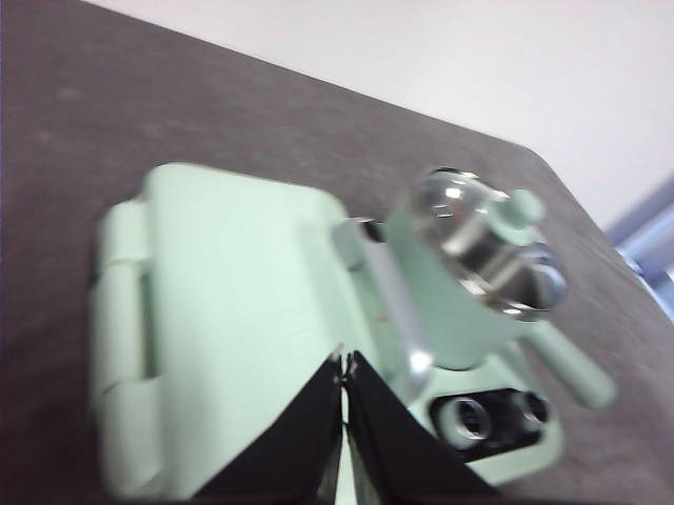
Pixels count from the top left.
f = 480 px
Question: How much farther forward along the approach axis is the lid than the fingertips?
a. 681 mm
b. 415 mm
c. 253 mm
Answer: c

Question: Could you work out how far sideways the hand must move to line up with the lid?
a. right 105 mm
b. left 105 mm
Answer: a

